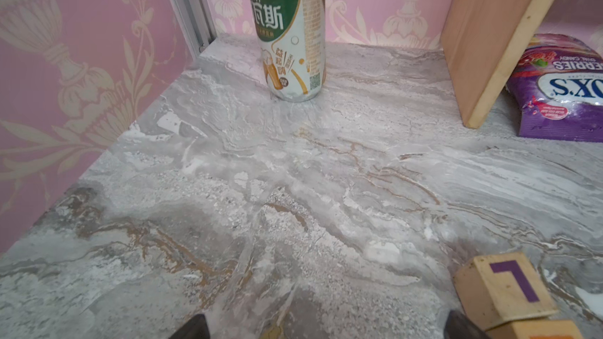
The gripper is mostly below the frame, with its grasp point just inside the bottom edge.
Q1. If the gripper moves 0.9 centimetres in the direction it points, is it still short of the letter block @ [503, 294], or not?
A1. Yes.

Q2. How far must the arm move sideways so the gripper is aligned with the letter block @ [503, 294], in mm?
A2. Right by 86 millimetres.

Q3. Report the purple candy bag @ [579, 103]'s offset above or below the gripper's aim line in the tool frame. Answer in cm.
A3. Up by 5.2 centimetres.

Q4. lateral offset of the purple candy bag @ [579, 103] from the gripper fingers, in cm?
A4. Right by 23.4 centimetres.

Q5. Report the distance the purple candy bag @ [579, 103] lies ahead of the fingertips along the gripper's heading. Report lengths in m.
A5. 0.170 metres.

